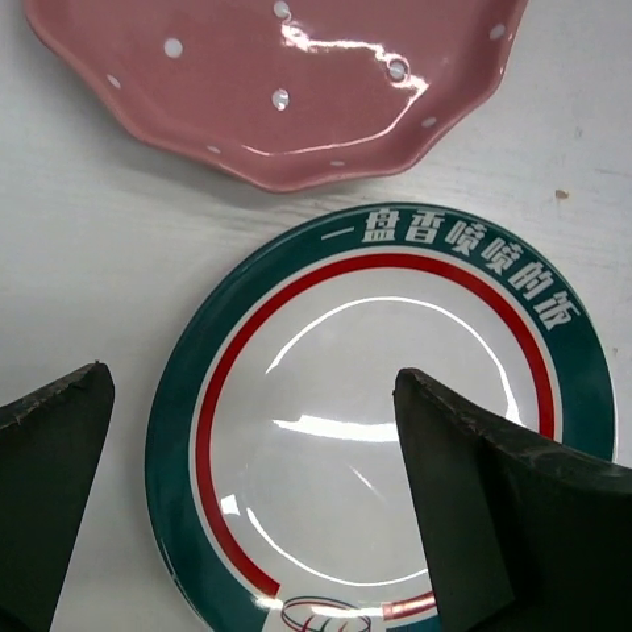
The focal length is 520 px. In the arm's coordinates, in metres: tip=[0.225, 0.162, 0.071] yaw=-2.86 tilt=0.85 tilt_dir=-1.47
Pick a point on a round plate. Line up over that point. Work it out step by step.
Round plate: at (283, 519)
Spot straight below the gripper: (230, 358)
Offset right in the picture ≈ 0.023 m
Offset up in the picture ≈ -0.068 m
Picture right, in the arm's axes = (cos(yaw), sin(yaw)) = (cos(-2.86), sin(-2.86)) = (-0.961, -0.278)
Picture up, in the arm's axes = (-sin(yaw), cos(yaw)) = (0.278, -0.961)
Move = offset right × picture right + offset up × picture up = 0.023 × (-0.961, -0.278) + (-0.068) × (0.278, -0.961) = (-0.041, 0.059) m
Goal = tip + move = (0.225, 0.162) + (-0.041, 0.059) = (0.184, 0.221) m
Length of the move = √((-0.041)² + 0.059²) = 0.072 m
Lined up to begin with (within 0.02 m)? 0.072 ≥ 0.02, so no
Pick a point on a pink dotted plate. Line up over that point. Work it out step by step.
Pink dotted plate: at (295, 95)
Spot straight below the gripper: (230, 358)
Offset right in the picture ≈ 0.027 m
Offset up in the picture ≈ 0.103 m
Picture right, in the arm's axes = (cos(yaw), sin(yaw)) = (cos(-2.86), sin(-2.86)) = (-0.961, -0.278)
Picture up, in the arm's axes = (-sin(yaw), cos(yaw)) = (0.278, -0.961)
Move = offset right × picture right + offset up × picture up = 0.027 × (-0.961, -0.278) + 0.103 × (0.278, -0.961) = (0.003, -0.106) m
Goal = tip + move = (0.225, 0.162) + (0.003, -0.106) = (0.228, 0.056) m
Length of the move = √(0.003² + (-0.106)²) = 0.106 m
Lined up to begin with (within 0.02 m)? 0.106 ≥ 0.02, so no
